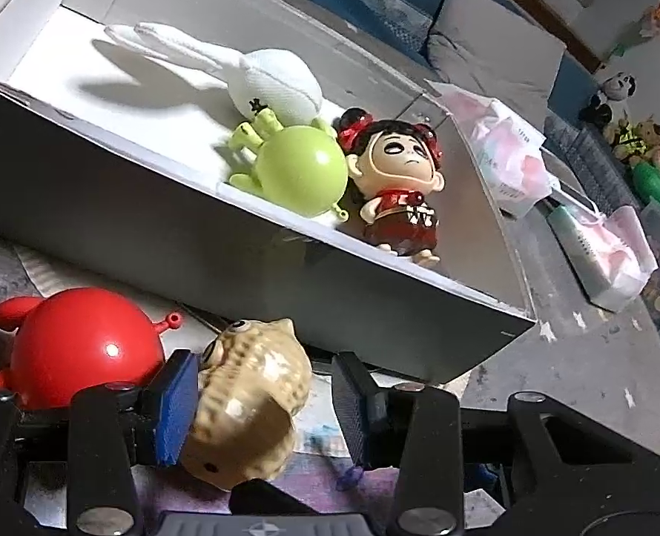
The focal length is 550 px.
depth from camera for the point seen at (300,173)
Around 27 centimetres.
Is the tan peanut toy seen at (252,403) farther from the camera than the red round toy seen at (85,351), or is it the other way around?
The tan peanut toy is farther.
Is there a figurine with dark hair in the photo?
Yes, there is.
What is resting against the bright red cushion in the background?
The cushion in the background is pale grey, not bright red.
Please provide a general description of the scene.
An open box holds a white long-eared toy, a round green toy and a dark-haired figurine in red clothing. In front of it, a bumpy tan toy lies between the black gripper jaws, with a round red toy to the left. Soft packages with pink patterns, a cushion and further toys appear in the background.
